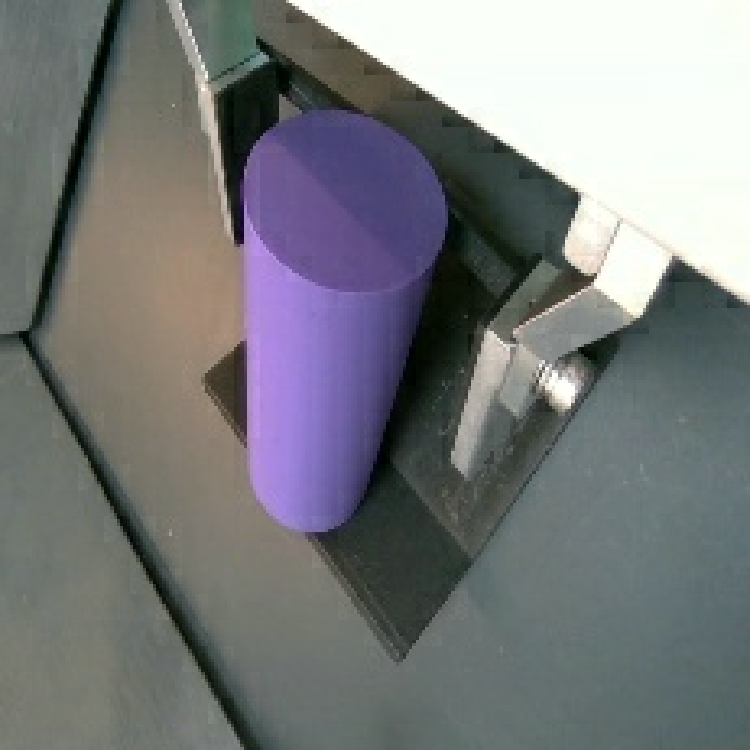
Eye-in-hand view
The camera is 19.2 centimetres above the work surface.
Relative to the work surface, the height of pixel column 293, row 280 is 10.2 centimetres.
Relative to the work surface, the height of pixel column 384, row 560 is 2.5 centimetres.
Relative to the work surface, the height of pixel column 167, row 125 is 0.0 centimetres.
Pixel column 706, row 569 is 0.0 centimetres above the work surface.
